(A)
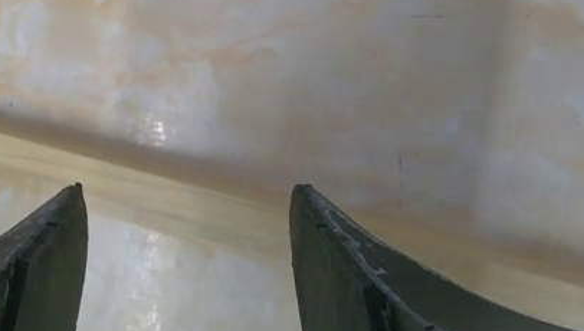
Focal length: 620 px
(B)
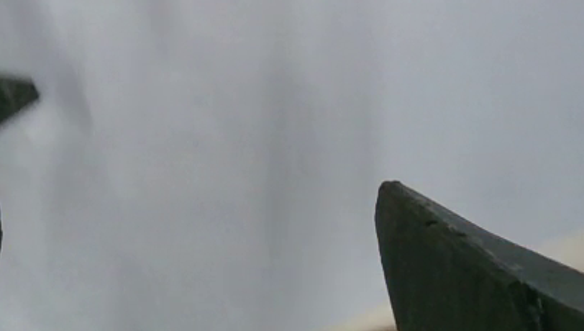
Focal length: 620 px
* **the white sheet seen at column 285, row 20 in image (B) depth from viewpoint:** 0.330 m.
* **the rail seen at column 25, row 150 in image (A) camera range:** 0.204 m.
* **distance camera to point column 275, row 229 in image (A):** 0.187 m.
